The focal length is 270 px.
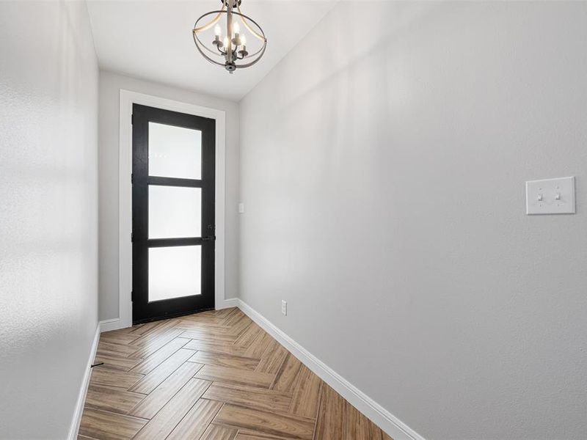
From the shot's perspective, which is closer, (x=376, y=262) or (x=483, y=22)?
(x=483, y=22)

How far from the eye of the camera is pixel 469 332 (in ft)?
3.77

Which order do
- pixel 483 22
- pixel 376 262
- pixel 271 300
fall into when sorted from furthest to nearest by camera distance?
pixel 271 300, pixel 376 262, pixel 483 22

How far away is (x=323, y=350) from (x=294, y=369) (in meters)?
0.32

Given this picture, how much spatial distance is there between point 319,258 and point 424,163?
39.7 inches

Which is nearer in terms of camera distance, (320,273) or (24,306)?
(24,306)

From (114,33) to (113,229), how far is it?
179cm

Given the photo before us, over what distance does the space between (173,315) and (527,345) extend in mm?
3131

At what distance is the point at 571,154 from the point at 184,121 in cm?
327

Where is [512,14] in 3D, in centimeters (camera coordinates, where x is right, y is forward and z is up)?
(82, 102, 77)

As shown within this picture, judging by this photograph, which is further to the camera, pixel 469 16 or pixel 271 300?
pixel 271 300

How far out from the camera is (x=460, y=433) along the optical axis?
3.84 ft

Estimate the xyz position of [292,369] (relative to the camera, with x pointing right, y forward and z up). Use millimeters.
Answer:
(-10, 2100, -1176)

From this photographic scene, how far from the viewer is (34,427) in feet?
2.73

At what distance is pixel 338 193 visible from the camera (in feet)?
6.02

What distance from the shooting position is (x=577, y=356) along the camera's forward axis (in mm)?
881

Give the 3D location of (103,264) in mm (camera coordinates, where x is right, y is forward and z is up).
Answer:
(-1956, 2717, -458)

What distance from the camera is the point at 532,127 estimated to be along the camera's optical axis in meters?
0.98

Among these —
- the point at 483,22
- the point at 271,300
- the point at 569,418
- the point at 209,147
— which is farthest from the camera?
the point at 209,147

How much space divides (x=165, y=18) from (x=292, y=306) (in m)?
2.53

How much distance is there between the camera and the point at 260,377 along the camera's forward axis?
1.98 meters

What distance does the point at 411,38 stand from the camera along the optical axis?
1.38m

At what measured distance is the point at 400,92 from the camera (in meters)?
1.43
